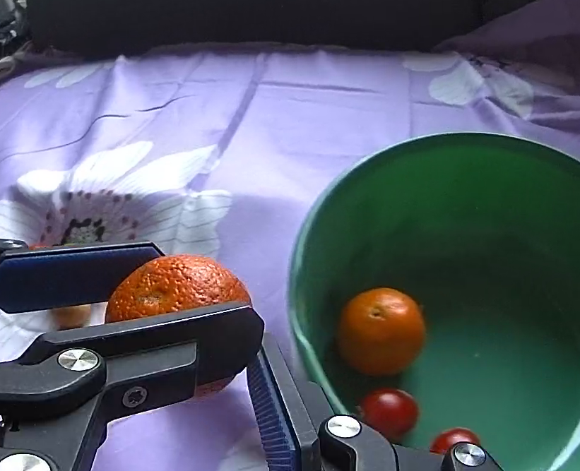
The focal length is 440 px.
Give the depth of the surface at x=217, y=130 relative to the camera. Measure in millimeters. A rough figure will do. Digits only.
375
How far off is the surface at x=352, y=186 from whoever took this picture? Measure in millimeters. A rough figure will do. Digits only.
227
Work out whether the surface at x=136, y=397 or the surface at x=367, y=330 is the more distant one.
surface at x=367, y=330
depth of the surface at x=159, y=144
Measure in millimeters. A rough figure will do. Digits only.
369
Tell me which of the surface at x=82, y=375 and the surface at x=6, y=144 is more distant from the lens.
surface at x=6, y=144
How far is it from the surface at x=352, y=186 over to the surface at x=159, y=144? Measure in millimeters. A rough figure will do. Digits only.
213
